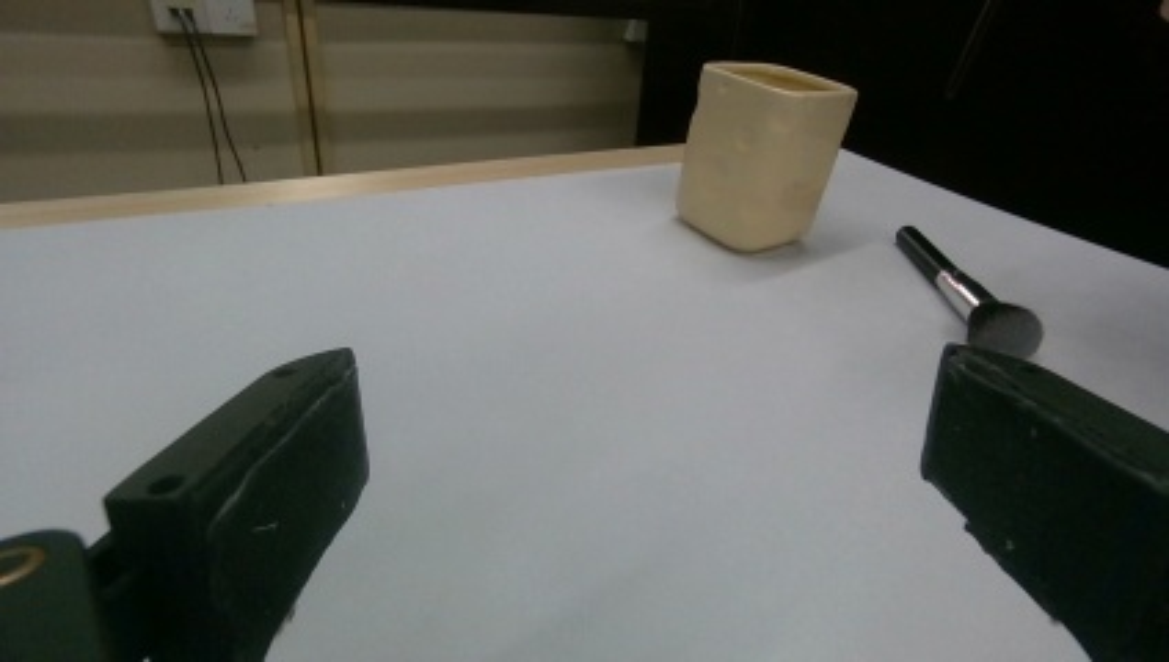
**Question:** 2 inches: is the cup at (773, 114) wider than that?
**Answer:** yes

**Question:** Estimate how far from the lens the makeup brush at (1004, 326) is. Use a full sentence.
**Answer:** The camera sees the makeup brush at (1004, 326) at a depth of 33.0 centimetres.

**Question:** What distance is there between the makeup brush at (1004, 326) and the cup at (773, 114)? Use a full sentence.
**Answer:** The distance from the makeup brush at (1004, 326) to the cup at (773, 114) is 17.7 centimetres.

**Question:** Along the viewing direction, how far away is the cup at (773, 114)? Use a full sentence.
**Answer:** The cup at (773, 114) lies at roughly 35.6 centimetres from the camera.

